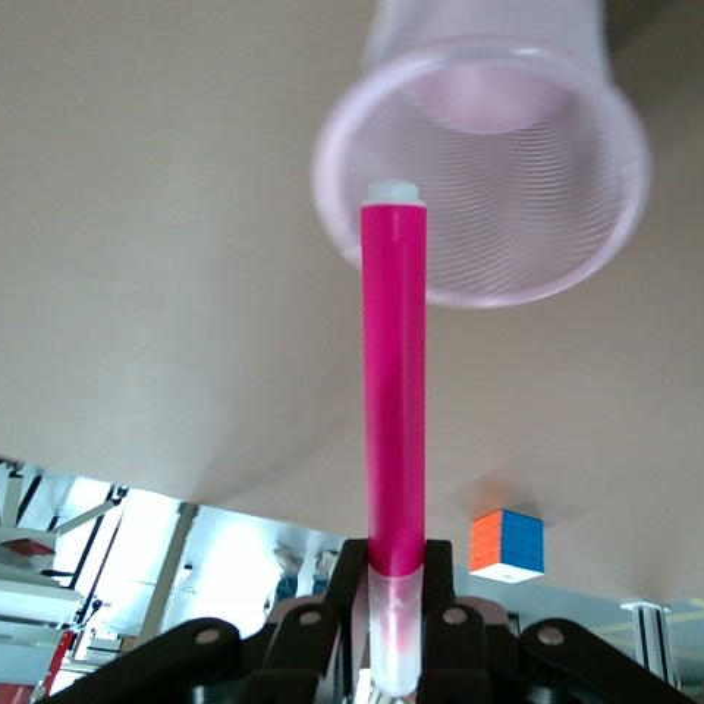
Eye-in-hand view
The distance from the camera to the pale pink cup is 202 mm.
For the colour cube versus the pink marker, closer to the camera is the pink marker.
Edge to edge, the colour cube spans 81 mm.
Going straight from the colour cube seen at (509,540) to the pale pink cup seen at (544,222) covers 477 mm.
